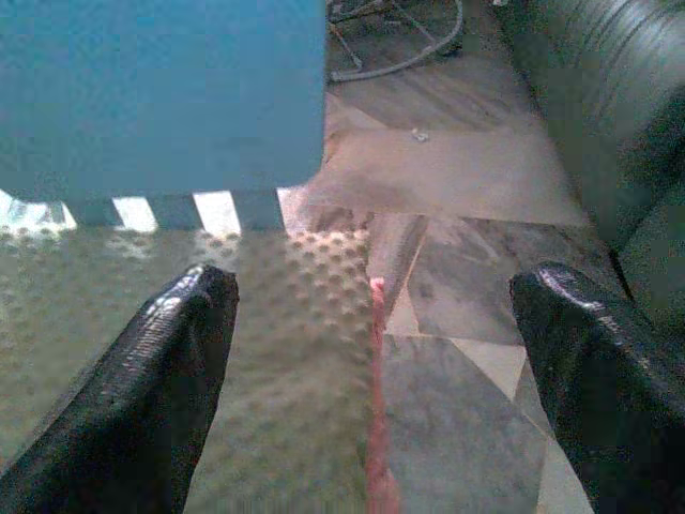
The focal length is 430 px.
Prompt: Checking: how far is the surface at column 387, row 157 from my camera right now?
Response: 106.5 cm

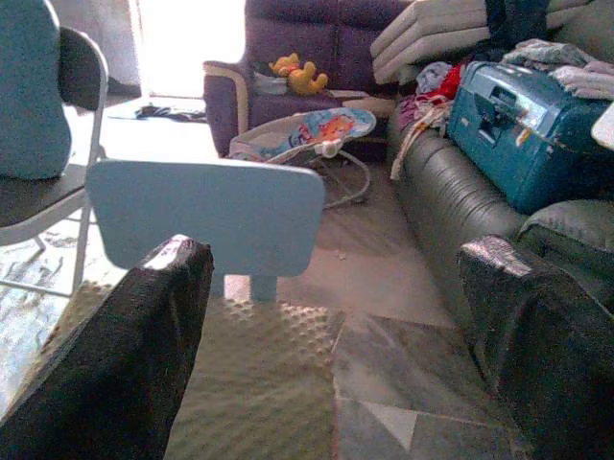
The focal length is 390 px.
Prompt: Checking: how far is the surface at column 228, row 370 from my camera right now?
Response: 52.9 cm

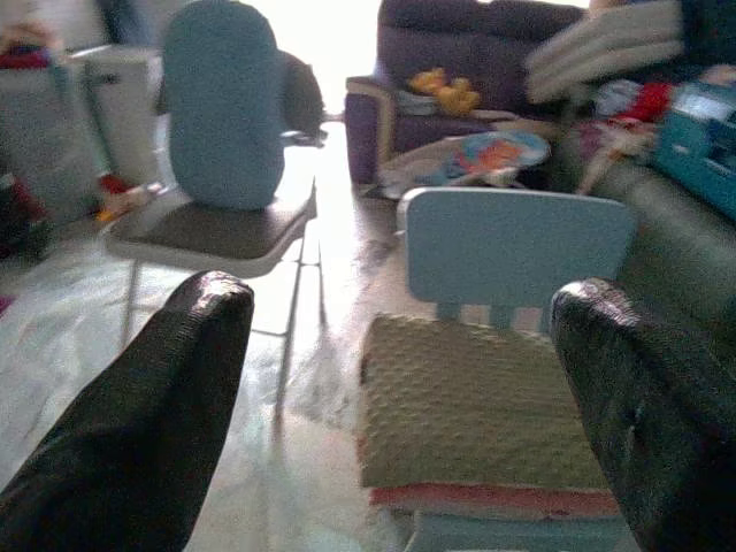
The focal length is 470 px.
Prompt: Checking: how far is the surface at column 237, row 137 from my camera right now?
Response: 96.6 cm

